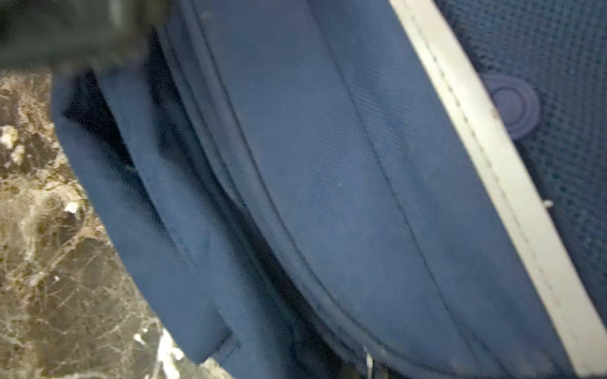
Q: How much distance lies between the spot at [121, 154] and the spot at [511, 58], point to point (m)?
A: That's roughly 0.143 metres.
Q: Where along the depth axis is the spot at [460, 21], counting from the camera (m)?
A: The camera is 0.077 metres from the spot at [460, 21].
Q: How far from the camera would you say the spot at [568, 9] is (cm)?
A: It's about 6.8 centimetres away.
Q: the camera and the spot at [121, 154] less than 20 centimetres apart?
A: yes
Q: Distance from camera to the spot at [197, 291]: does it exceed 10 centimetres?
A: yes
